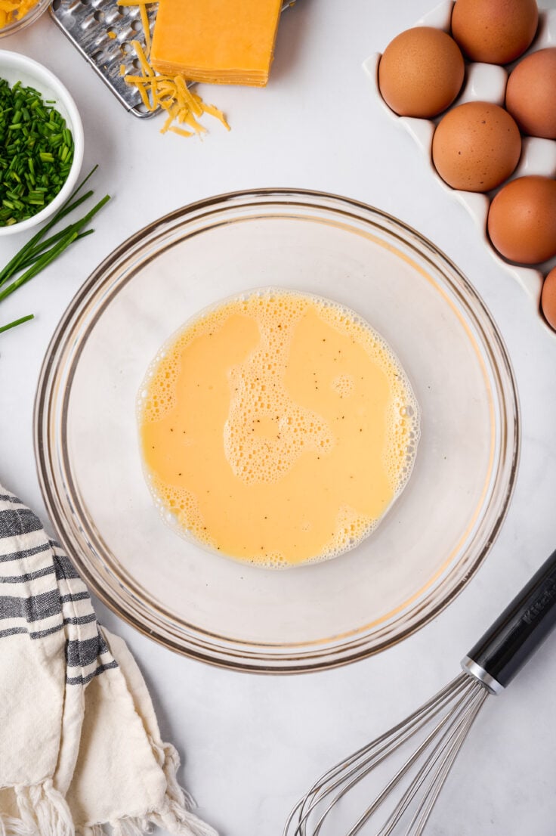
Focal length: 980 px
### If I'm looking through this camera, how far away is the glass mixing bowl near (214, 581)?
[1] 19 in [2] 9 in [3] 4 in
[1]

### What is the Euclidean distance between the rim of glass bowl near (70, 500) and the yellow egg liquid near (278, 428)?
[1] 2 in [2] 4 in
[2]

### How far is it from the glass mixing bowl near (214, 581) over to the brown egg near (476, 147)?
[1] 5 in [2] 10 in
[2]

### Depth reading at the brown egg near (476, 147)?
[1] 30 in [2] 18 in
[2]

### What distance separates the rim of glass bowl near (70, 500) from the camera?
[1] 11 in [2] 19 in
[2]

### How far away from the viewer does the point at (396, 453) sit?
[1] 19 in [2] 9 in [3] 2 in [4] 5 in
[1]

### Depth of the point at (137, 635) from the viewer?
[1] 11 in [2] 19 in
[2]

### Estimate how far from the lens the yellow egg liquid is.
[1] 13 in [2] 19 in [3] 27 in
[2]

